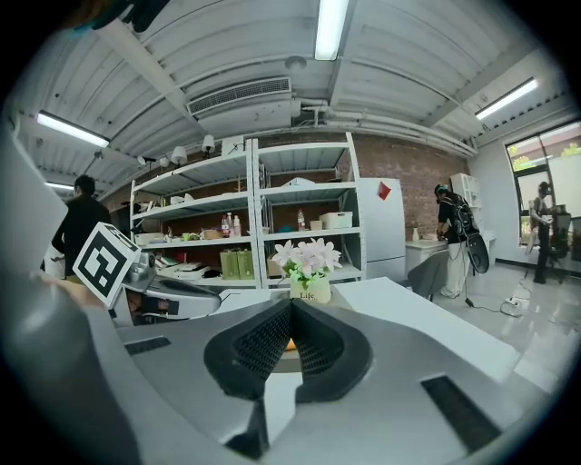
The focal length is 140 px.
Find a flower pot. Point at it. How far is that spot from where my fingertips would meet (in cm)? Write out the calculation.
Where the fingertips would meet: at (283, 297), depth ≈ 10.7 cm
Flower pot: at (318, 291), depth ≈ 36.0 cm
Ahead = object depth - fingertip depth = 36.0 - 10.7 = 25.3 cm
Right of the fingertips ≈ 8.0 cm
Down from the fingertips ≈ 11.0 cm
Distance = √(ahead² + right² + down²) = √(25.3² + 8.0² + 11.0²) = 28.7 cm
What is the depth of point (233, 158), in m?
1.224
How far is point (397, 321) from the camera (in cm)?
28.2
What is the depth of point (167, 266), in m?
1.241
